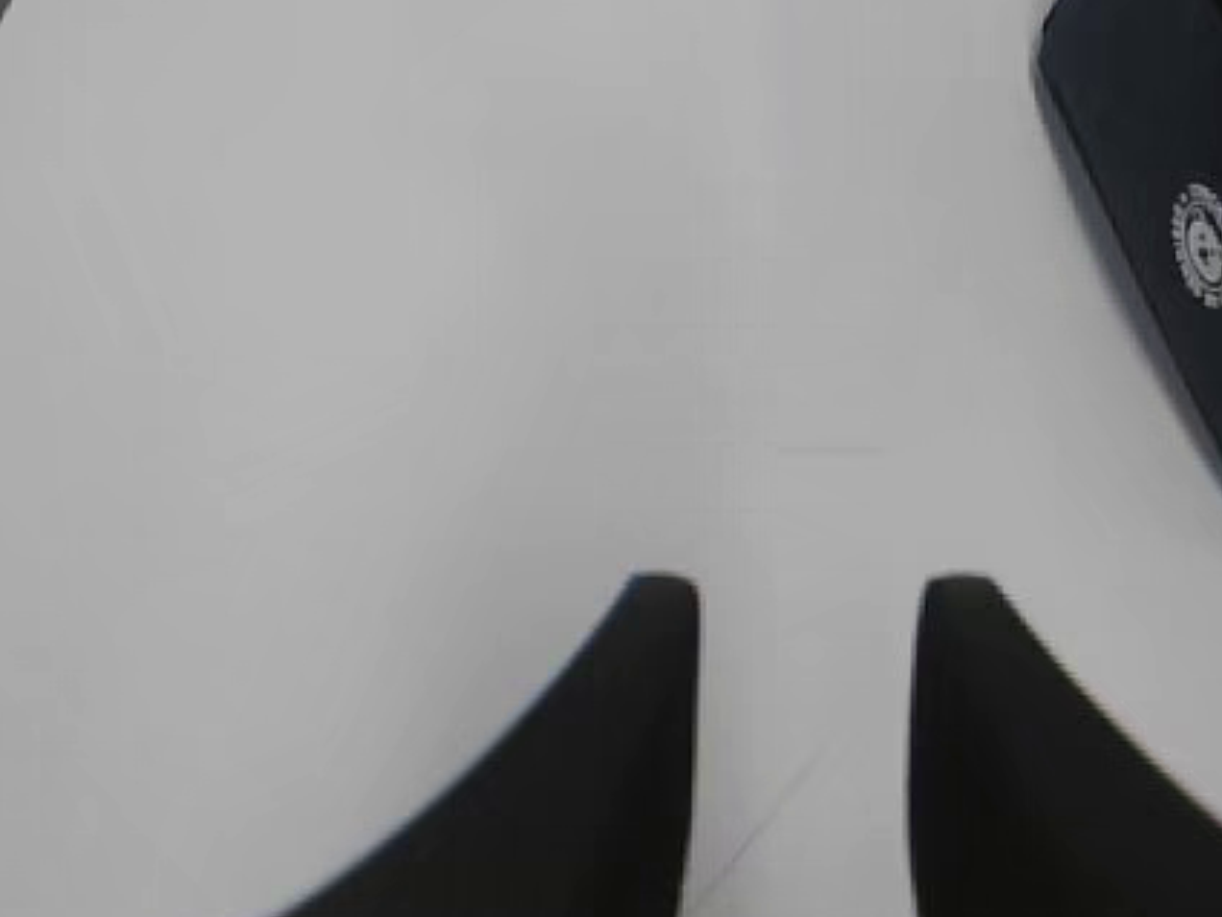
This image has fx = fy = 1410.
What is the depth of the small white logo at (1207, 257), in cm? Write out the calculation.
Real size: about 3.1 cm
Endpoints: (1207, 188), (1207, 304)
Apparent size = 304 - 188 = 116 px
Distance = focal length * real size / apparent size = 1410 * 3.1 / 116 = 37.7 cm
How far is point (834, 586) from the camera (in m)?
0.375
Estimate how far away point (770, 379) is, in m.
0.422
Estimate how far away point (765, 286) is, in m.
0.447
